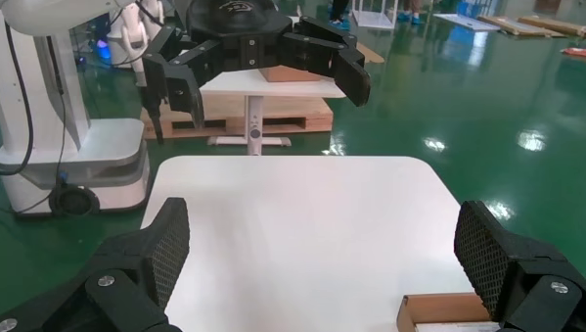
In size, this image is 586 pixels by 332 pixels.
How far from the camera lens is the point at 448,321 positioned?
53.3 centimetres

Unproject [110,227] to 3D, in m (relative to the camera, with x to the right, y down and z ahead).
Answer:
(-0.803, 0.272, 1.868)

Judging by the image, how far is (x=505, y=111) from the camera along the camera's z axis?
120.76 inches

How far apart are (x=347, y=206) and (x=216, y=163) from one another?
0.986 feet

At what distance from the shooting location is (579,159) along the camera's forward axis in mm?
2494

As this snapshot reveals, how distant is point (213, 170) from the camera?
2.867 feet

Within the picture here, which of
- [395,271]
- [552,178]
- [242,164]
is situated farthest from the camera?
[552,178]

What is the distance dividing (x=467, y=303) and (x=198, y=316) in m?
0.35

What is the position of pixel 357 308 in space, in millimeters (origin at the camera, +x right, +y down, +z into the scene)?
(87, 193, 565)

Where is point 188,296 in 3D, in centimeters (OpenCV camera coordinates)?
(-14.6, 18.2, 59.0)

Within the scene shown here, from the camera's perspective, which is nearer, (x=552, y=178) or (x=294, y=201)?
(x=294, y=201)

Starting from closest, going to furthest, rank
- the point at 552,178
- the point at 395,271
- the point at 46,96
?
1. the point at 395,271
2. the point at 46,96
3. the point at 552,178

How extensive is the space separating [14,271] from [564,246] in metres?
2.31

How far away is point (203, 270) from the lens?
0.63 meters

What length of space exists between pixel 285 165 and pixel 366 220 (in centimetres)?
23.7

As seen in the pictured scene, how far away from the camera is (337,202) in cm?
77.5

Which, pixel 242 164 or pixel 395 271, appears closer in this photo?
pixel 395 271

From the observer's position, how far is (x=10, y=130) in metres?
1.56

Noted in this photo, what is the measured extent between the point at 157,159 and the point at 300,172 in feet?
5.55

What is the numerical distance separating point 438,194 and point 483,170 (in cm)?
179.3

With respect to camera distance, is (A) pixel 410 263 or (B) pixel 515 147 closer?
(A) pixel 410 263

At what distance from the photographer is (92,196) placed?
1869 mm

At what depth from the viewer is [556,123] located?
9.510 ft
